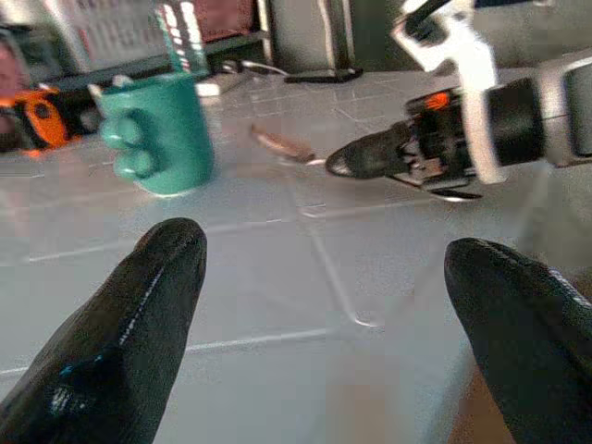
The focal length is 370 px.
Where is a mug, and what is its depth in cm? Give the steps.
Position in the image: (154, 124)
Opposite edges: (113, 148), (206, 125)
Size in the image = sqrt((206 - 113)^2 + (148 - 125)^2) = 96 px
Actual size ≈ 8.1 cm
Depth = focal length * actual size / size in the image = 370 * 8.1 / 96 = 31.2 cm
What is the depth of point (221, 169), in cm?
37.3
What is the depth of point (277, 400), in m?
0.146
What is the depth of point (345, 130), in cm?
42.5
